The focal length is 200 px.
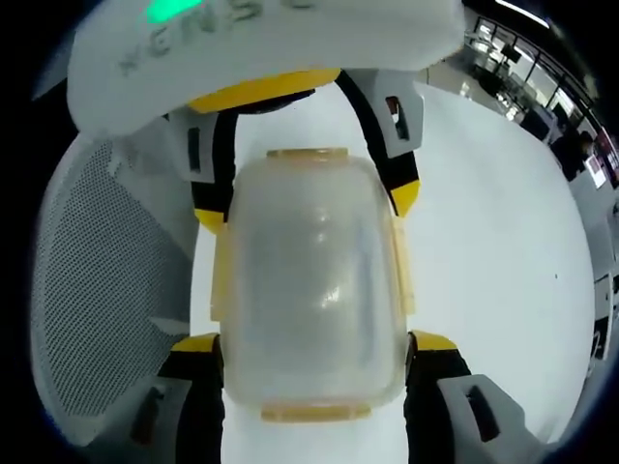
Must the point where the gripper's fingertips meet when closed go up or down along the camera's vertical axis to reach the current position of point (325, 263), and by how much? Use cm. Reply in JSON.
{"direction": "up", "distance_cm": 4.0}

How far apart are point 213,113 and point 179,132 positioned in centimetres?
2.1

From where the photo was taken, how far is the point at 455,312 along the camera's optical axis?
0.547 feet

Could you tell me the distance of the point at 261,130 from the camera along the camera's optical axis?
0.26 metres

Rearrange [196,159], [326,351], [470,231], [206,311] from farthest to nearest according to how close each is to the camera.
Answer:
[470,231] → [206,311] → [326,351] → [196,159]

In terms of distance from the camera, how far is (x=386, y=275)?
0.12 metres

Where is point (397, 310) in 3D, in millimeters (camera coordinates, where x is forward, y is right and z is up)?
(117, 55, -46)

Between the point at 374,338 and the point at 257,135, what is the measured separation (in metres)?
0.28

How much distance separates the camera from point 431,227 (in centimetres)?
20.2

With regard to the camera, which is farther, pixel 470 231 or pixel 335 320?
pixel 470 231

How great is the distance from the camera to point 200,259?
7.44 inches

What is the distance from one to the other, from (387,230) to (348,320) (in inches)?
2.58

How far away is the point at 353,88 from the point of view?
2.65 inches

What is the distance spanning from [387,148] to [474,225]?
209mm

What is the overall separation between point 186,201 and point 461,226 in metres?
0.34

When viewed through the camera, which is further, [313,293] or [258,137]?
[258,137]

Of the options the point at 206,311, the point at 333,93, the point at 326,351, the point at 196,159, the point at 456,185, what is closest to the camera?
the point at 196,159

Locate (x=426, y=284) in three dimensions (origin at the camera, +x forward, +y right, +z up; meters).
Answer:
(0.179, 0.114, -0.047)

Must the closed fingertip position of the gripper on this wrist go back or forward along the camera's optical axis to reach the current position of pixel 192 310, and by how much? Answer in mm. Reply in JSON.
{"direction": "forward", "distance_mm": 42}

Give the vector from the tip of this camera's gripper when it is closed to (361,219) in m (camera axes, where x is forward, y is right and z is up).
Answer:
(0.007, 0.021, 0.068)

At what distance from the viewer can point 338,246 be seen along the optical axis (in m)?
0.13

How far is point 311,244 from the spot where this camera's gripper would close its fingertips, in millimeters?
53

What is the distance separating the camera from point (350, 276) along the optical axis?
123 mm

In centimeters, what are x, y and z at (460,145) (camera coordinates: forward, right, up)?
(26.0, 25.9, 16.2)

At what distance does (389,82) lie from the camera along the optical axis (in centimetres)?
6.1

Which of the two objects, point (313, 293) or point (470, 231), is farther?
point (470, 231)

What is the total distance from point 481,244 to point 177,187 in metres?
0.38
